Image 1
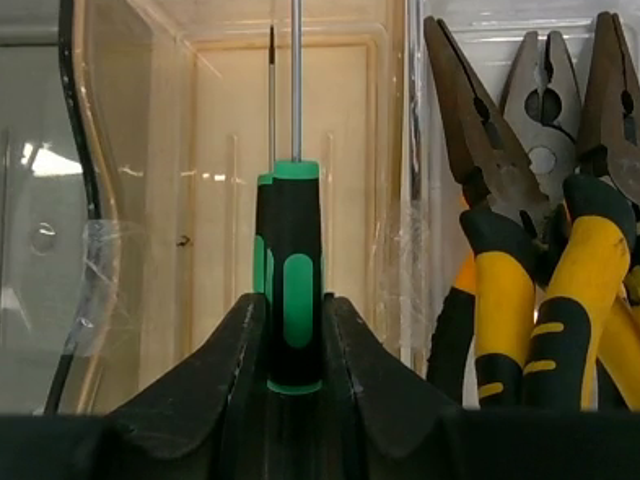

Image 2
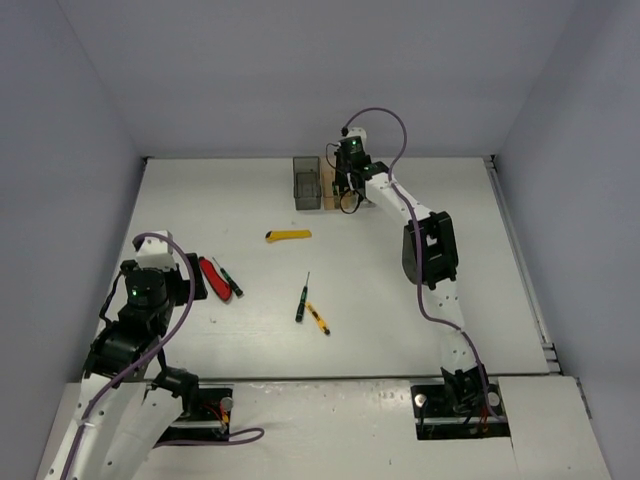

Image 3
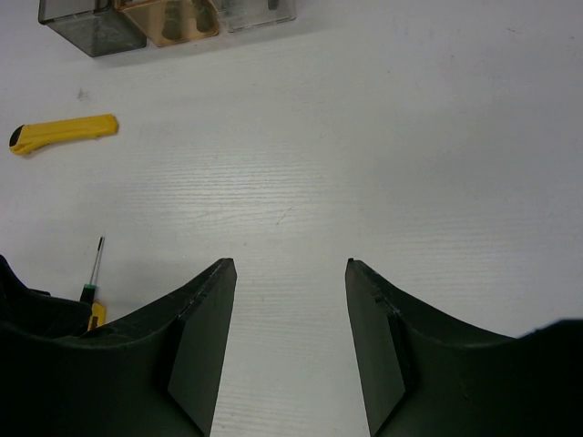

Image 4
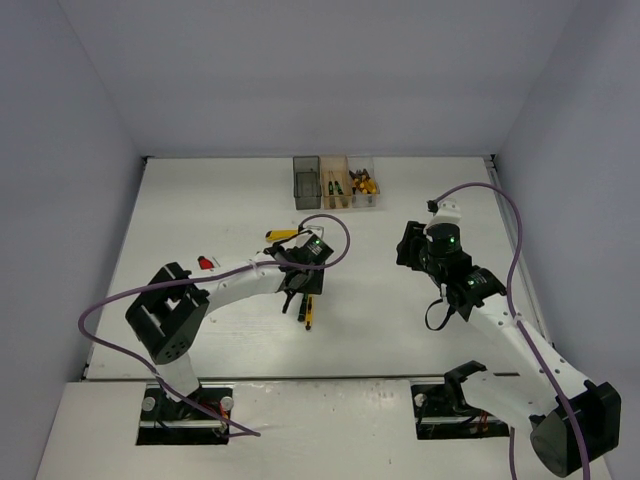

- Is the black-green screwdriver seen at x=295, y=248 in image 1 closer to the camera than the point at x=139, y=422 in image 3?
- no
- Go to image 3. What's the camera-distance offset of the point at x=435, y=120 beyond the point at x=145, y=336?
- 0.239 m
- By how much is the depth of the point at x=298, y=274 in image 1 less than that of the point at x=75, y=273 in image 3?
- 0.230 m
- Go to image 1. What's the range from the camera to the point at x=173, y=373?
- 0.097 m
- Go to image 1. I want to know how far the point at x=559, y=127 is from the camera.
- 0.192 m
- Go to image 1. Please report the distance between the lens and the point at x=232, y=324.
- 0.121 m
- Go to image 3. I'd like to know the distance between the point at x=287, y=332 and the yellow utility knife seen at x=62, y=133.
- 0.317 m
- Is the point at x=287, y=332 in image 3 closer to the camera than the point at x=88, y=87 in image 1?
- no
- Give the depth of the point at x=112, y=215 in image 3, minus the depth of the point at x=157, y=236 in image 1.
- 0.155 m
